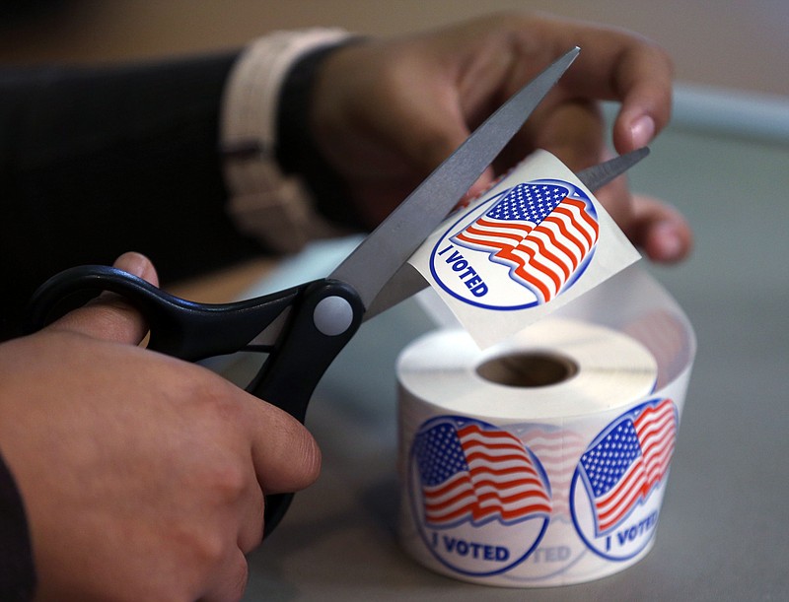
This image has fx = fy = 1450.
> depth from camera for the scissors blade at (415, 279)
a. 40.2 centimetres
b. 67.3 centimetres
a. 40.2 centimetres
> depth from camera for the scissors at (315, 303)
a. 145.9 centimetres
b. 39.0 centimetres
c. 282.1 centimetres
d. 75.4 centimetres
b. 39.0 centimetres
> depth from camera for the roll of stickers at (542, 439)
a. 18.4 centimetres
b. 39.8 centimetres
b. 39.8 centimetres
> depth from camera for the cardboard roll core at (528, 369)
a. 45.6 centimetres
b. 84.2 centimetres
a. 45.6 centimetres
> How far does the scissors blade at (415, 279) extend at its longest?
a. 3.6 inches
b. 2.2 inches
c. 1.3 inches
a. 3.6 inches
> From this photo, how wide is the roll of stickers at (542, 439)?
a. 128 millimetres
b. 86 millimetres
b. 86 millimetres
